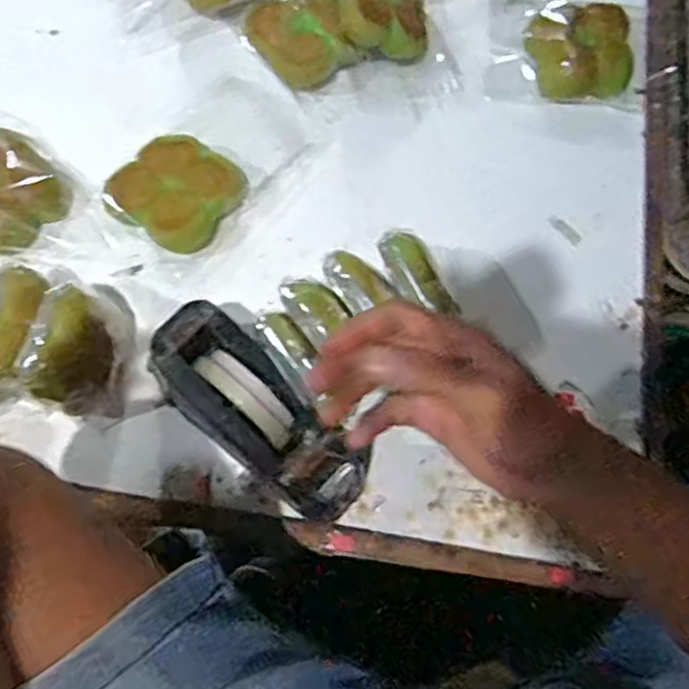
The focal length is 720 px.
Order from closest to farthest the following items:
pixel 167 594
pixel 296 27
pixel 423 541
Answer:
pixel 167 594, pixel 423 541, pixel 296 27

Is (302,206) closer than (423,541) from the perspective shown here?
No

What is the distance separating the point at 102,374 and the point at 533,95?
19.30 inches

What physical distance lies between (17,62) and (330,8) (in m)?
0.32

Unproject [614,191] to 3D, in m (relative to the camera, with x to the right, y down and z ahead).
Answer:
(0.261, -0.150, 0.715)

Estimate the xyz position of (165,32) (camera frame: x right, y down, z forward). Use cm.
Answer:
(-18.0, -31.4, 70.4)

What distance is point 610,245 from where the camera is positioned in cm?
70.9

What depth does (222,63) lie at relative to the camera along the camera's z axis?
2.318ft

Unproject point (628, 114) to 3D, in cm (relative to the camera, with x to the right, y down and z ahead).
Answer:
(28.3, -23.1, 73.5)

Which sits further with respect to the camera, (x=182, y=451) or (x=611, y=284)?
(x=611, y=284)

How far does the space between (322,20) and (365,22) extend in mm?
43

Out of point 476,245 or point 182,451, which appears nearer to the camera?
point 182,451

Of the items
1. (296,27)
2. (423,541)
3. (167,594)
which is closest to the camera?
(167,594)

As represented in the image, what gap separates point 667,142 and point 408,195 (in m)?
0.26

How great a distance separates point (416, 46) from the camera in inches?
27.99

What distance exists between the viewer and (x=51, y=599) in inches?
14.22

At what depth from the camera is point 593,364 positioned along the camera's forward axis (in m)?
0.68

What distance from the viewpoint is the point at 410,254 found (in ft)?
1.90

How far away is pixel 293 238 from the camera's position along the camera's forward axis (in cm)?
68.8

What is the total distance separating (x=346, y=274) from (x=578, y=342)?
247 millimetres

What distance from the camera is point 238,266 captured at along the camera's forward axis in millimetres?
666

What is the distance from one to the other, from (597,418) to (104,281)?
1.533ft

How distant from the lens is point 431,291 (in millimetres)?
578
